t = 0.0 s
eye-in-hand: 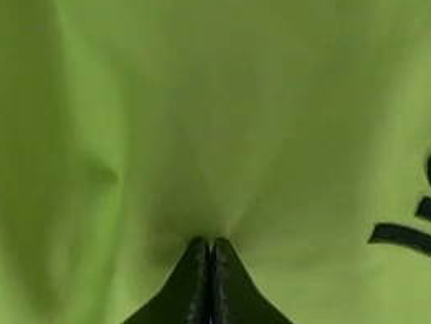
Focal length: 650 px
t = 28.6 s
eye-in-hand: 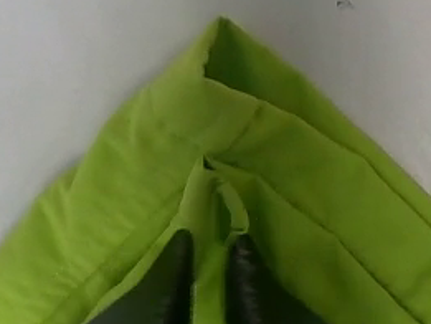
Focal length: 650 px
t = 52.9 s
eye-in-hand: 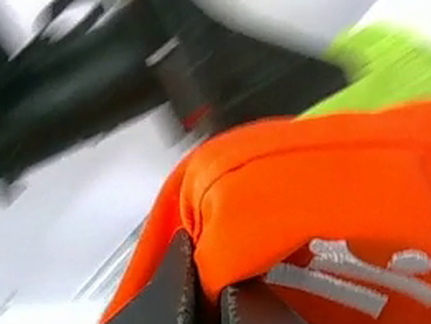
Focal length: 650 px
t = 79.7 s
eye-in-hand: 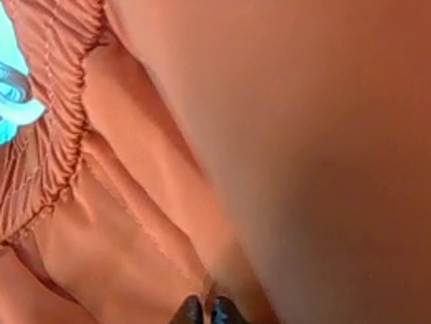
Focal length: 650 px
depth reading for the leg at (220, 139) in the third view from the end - 15.4 cm.
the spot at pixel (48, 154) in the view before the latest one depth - 35.2 cm.
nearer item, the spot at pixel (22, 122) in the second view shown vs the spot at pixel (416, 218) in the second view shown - The spot at pixel (416, 218) in the second view shown.
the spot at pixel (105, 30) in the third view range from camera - 34.2 cm.
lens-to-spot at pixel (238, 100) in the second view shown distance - 15.1 cm.
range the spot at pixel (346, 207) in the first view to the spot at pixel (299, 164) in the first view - 1.7 cm.
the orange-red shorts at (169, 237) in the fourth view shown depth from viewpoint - 16.4 cm.
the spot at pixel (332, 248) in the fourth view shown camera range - 12.8 cm.
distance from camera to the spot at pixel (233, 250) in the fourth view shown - 14.8 cm.
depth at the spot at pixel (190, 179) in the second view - 15.6 cm.
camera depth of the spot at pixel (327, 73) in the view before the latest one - 35.8 cm.
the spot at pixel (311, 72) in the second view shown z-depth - 16.0 cm.
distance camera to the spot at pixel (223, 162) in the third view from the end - 15.6 cm.
